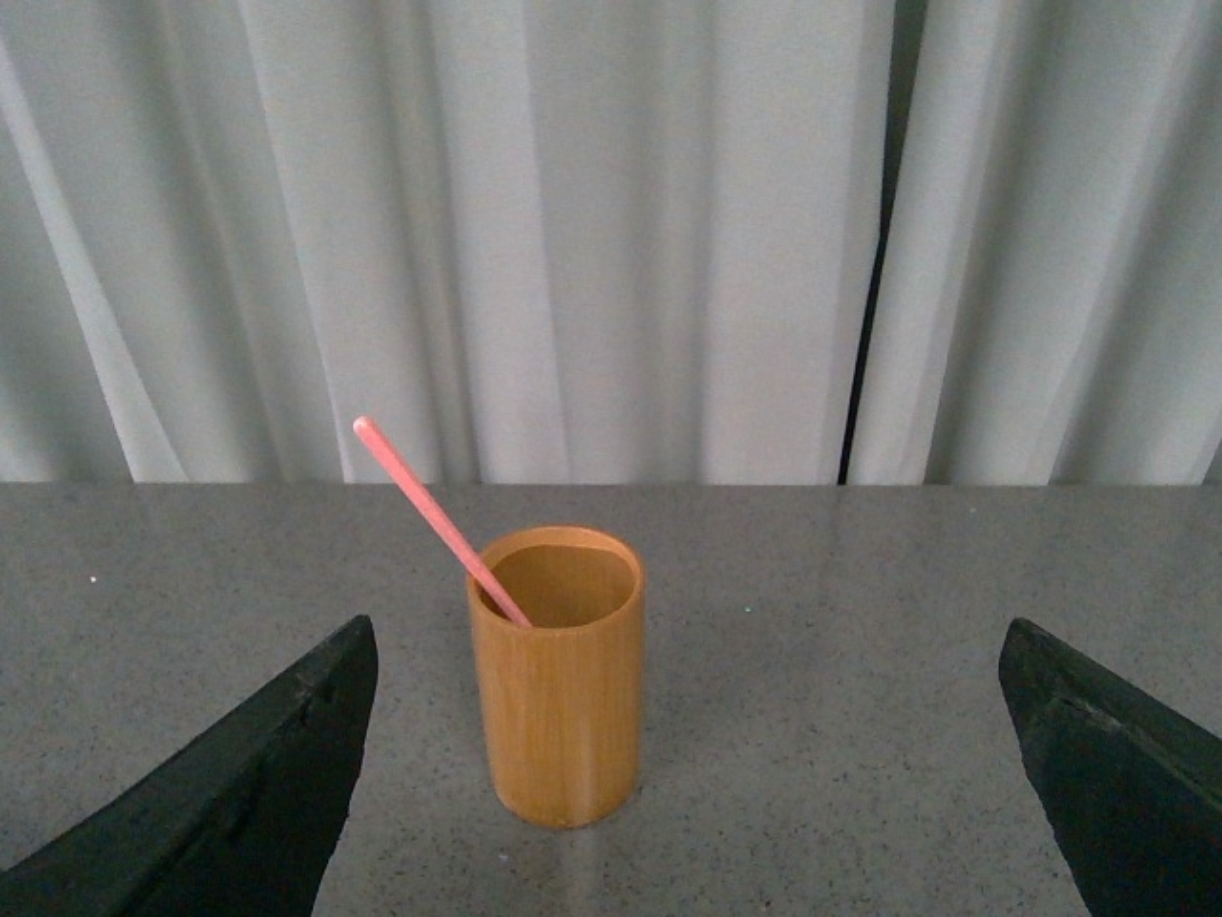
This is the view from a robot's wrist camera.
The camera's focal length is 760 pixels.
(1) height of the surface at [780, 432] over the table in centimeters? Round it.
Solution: Around 5cm
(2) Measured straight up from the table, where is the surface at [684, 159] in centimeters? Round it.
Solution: Around 26cm
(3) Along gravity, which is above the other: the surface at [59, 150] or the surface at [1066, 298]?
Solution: The surface at [59, 150]
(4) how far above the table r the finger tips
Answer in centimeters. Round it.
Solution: Around 27cm
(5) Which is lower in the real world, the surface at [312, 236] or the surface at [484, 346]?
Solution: The surface at [484, 346]
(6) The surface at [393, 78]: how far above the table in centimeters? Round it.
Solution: Around 32cm
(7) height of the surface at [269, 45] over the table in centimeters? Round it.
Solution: Around 34cm
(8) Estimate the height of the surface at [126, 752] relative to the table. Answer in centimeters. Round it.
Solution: Around 0cm
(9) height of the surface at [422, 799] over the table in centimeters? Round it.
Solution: Around 0cm
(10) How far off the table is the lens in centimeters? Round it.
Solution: Around 34cm
